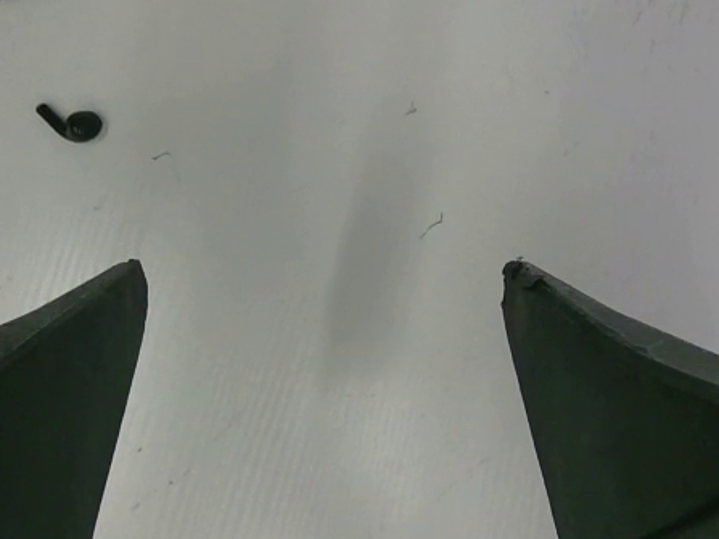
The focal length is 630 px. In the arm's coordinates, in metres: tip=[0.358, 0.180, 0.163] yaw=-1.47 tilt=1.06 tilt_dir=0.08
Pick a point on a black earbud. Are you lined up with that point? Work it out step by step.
Black earbud: at (82, 127)
Spot straight below the gripper: (310, 294)
Gap right in the picture ~ -0.109 m
Gap up in the picture ~ 0.076 m
Picture right, in the arm's axes = (cos(yaw), sin(yaw)) = (cos(-1.47), sin(-1.47)) = (0.101, -0.995)
Picture up, in the arm's axes = (-sin(yaw), cos(yaw)) = (0.995, 0.101)
Move = gap right * picture right + gap up * picture up = -0.109 * (0.101, -0.995) + 0.076 * (0.995, 0.101) = (0.065, 0.116) m
Target = tip + move = (0.358, 0.180) + (0.065, 0.116) = (0.423, 0.296) m
Distance to move = sqrt(0.065**2 + 0.116**2) = 0.133 m
Lined up (within 0.02 m)? 0.133 >= 0.02, so no
